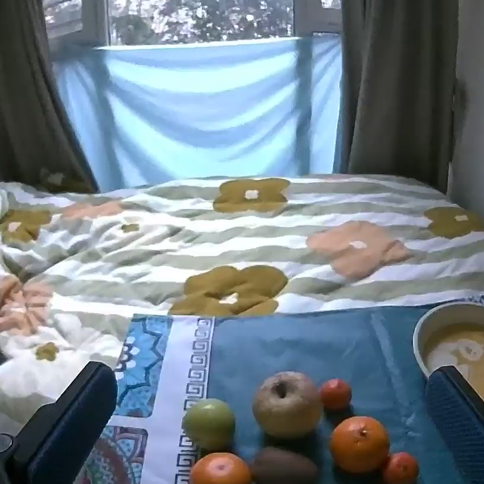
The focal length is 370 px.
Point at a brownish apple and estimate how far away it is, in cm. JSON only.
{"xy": [288, 403], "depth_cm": 34.1}
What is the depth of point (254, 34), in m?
1.42
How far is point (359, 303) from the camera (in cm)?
86.2
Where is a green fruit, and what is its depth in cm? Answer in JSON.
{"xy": [209, 423], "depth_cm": 33.8}
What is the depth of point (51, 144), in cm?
143.1
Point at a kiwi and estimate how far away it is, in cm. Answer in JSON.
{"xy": [285, 469], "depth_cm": 30.4}
